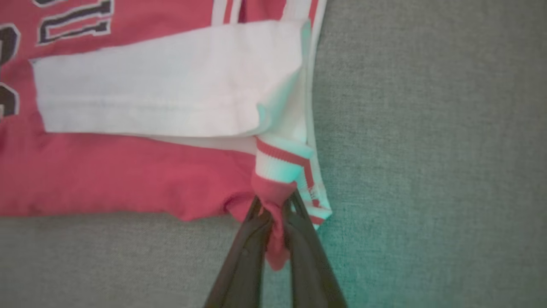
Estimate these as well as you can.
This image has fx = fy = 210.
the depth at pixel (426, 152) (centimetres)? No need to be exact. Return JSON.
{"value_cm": 10}
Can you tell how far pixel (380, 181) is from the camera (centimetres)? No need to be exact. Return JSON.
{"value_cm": 10}
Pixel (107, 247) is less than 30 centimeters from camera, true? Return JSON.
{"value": true}
